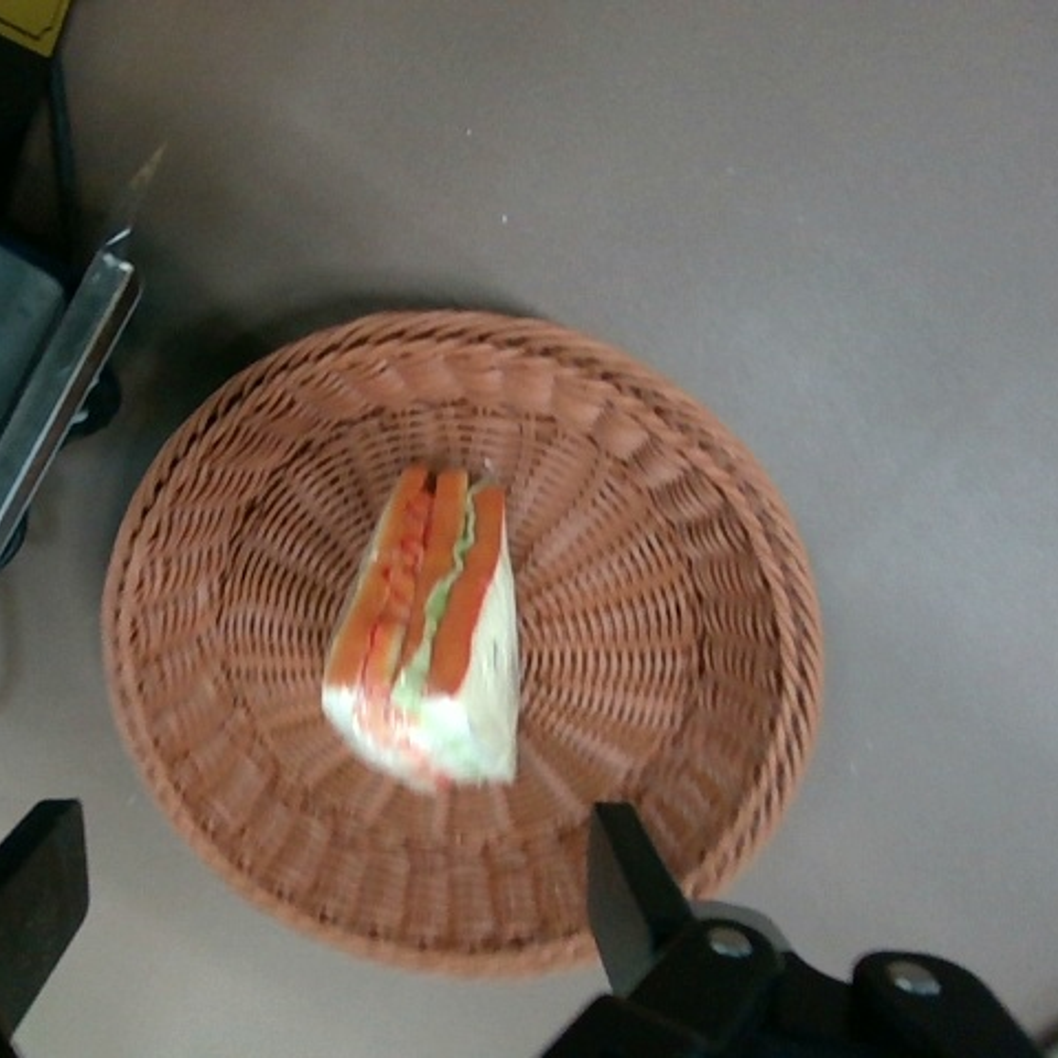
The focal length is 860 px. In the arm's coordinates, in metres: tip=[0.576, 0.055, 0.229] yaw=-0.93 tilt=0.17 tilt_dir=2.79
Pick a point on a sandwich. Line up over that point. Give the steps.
Sandwich: at (428, 629)
Going straight down, the gripper lands at: (425, 593)
Offset right in the picture ≈ 0.003 m
Offset up in the picture ≈ -0.008 m
Picture right, in the arm's axes = (cos(yaw), sin(yaw)) = (cos(-0.93), sin(-0.93)) = (0.598, -0.802)
Picture up, in the arm's axes = (-sin(yaw), cos(yaw)) = (0.802, 0.598)
Move = offset right × picture right + offset up × picture up = 0.003 × (0.598, -0.802) + (-0.008) × (0.802, 0.598) = (-0.005, -0.007) m
Goal = tip + move = (0.576, 0.055) + (-0.005, -0.007) = (0.571, 0.048) m
Length of the move = √((-0.005)² + (-0.007)²) = 0.009 m
Lined up already (within 0.02 m)? 0.009 < 0.02, so yes
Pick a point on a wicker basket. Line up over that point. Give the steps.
Wicker basket: at (699, 554)
Going straight down, the gripper lands at: (425, 593)
Offset right in the picture ≈ 0.106 m
Offset up in the picture ≈ -0.004 m
Picture right, in the arm's axes = (cos(yaw), sin(yaw)) = (cos(-0.93), sin(-0.93)) = (0.598, -0.802)
Picture up, in the arm's axes = (-sin(yaw), cos(yaw)) = (0.802, 0.598)
Move = offset right × picture right + offset up × picture up = 0.106 × (0.598, -0.802) + (-0.004) × (0.802, 0.598) = (0.060, -0.087) m
Goal = tip + move = (0.576, 0.055) + (0.060, -0.087) = (0.636, -0.032) m
Length of the move = √(0.060² + (-0.087)²) = 0.106 m
Lined up already (within 0.02 m)? 0.106 ≥ 0.02, so no
